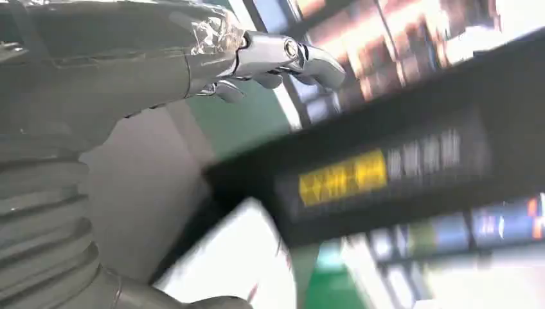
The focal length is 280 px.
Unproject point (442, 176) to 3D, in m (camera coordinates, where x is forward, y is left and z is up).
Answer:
(0.216, -0.131, -0.016)

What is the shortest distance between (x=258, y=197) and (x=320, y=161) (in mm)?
87

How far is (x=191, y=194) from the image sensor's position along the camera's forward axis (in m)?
0.300

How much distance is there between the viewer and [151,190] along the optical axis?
260mm

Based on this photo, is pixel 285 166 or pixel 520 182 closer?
pixel 520 182

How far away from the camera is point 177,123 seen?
316 mm

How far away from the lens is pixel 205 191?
320 mm

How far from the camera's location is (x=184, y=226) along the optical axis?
0.278 meters

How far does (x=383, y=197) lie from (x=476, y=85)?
0.110 metres

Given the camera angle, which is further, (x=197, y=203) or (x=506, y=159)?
(x=197, y=203)

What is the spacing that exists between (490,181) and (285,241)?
7.78 inches

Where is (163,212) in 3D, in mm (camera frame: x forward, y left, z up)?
(263, 109, -54)

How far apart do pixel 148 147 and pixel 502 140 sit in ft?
0.981

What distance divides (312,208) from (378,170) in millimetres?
78

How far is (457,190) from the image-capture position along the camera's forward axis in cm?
21.5

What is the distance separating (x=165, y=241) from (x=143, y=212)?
0.034 m

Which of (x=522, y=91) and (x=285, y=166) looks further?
(x=285, y=166)

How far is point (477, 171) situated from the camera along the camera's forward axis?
0.673 feet

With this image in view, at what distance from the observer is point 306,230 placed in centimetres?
29.0

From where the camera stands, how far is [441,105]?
0.200 m

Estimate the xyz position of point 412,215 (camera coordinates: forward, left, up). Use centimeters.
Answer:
(23.7, -11.7, -5.2)
